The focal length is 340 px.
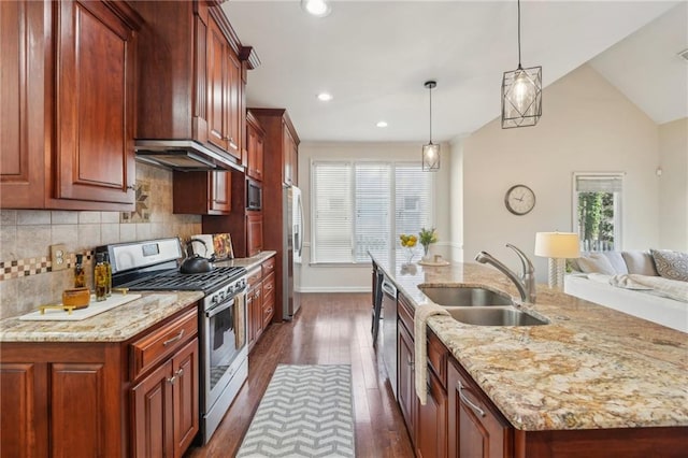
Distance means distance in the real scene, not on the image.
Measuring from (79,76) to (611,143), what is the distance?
24.0 feet

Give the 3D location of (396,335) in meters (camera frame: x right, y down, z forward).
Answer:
(0.34, 0.69, 2.19)

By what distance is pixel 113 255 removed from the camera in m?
2.04

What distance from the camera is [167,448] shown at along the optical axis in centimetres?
158

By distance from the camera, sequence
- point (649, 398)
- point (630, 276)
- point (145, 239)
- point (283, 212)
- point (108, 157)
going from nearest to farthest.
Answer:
point (649, 398) → point (108, 157) → point (145, 239) → point (630, 276) → point (283, 212)

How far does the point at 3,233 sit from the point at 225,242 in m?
1.96

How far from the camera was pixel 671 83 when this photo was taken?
16.8 ft

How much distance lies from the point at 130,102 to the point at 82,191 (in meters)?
0.65

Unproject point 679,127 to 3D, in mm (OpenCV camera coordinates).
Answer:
(5606, -1695, 5641)

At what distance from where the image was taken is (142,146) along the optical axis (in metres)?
1.91

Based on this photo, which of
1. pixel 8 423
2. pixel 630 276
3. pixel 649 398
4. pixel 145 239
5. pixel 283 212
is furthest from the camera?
pixel 283 212

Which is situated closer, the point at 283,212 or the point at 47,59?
the point at 47,59

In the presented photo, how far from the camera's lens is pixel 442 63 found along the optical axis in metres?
2.90

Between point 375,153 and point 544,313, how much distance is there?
16.0 feet

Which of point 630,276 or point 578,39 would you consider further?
point 630,276

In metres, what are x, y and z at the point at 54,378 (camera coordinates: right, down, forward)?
(-1.09, 0.56, 1.27)

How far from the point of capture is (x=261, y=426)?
2.12 m

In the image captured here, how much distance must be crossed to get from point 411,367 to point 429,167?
8.01ft

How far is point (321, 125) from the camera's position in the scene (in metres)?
4.86

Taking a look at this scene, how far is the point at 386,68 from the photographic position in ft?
9.77

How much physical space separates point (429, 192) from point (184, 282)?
4.83 meters

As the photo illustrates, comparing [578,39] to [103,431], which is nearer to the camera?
[103,431]

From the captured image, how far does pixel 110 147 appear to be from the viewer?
164 centimetres
